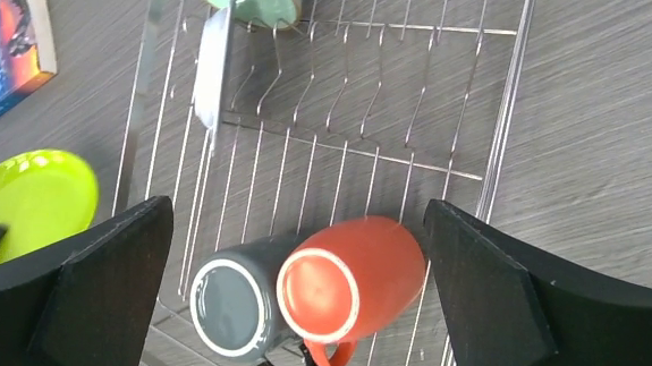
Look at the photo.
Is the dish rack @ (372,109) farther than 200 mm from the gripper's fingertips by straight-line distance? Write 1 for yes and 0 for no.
1
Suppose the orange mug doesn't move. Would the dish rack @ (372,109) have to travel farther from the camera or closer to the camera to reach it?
closer
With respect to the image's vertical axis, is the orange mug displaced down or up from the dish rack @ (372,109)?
down
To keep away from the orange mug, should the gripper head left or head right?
left
